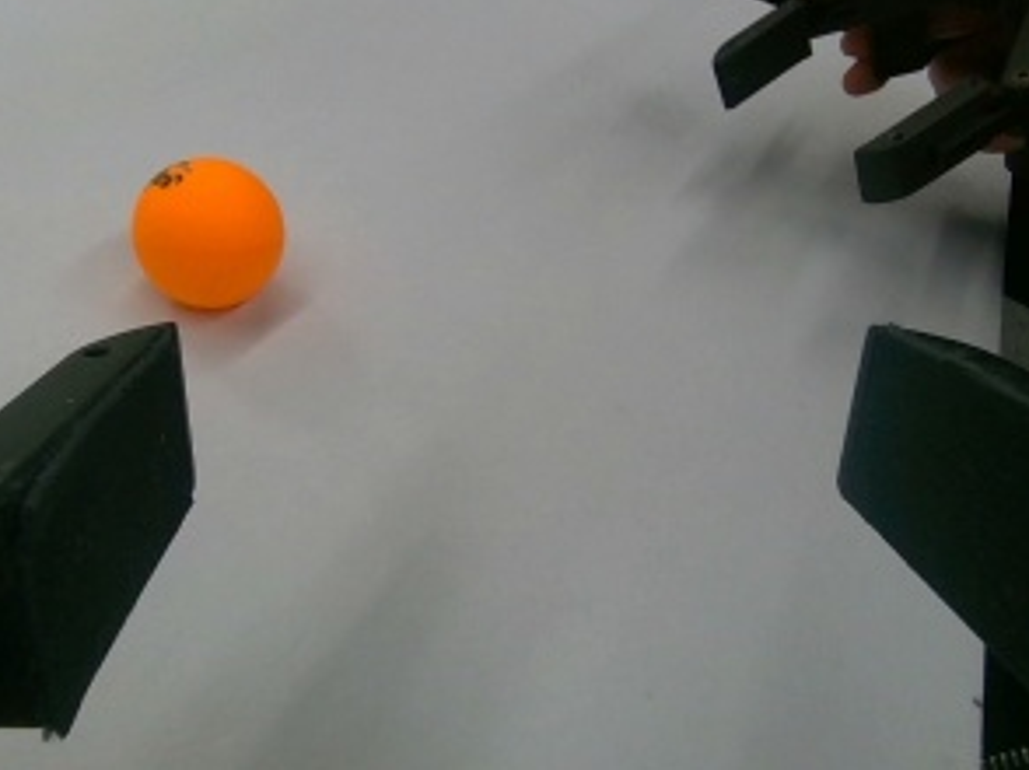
1. For a two-finger grasp, how wide is the small round orange plastic ball, in mm? Leave out the unit.
37
2. Camera distance of the small round orange plastic ball, in mm? Leave out the unit.
191
